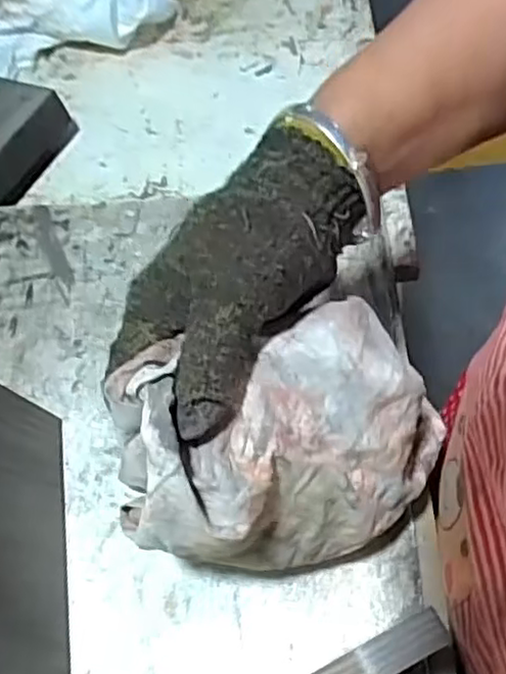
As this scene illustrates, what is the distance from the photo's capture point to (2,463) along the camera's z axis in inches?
15.31

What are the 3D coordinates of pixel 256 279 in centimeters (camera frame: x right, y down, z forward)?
(0.2, -1.9, 27.3)

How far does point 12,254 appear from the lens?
1.755ft

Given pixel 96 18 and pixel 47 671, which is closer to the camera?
pixel 47 671

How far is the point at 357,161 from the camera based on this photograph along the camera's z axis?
0.296m

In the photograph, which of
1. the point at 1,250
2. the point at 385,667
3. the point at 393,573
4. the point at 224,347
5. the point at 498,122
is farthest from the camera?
the point at 1,250

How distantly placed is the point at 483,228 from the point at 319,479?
1.383 metres

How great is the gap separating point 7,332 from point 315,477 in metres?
0.286

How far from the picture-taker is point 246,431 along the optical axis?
0.290 meters

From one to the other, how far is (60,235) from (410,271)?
0.254m

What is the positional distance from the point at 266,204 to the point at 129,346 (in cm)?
7.8

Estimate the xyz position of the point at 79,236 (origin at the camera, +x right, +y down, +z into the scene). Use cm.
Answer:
(-12.2, -6.4, 53.7)

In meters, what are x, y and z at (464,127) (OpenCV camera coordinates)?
(0.095, -0.089, 0.327)

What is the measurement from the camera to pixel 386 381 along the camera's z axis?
30.5 cm

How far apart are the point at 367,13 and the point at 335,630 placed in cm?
51.0

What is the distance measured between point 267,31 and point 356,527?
47.3 cm

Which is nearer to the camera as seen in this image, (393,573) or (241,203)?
(241,203)

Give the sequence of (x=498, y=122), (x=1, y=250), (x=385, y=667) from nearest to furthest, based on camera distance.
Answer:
(x=385, y=667) < (x=498, y=122) < (x=1, y=250)

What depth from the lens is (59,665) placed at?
14.28 inches

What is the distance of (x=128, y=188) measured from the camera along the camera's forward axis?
0.582 m

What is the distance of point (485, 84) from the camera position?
0.318m

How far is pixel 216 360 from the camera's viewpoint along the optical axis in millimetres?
270

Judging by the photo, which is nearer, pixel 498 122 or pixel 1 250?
pixel 498 122
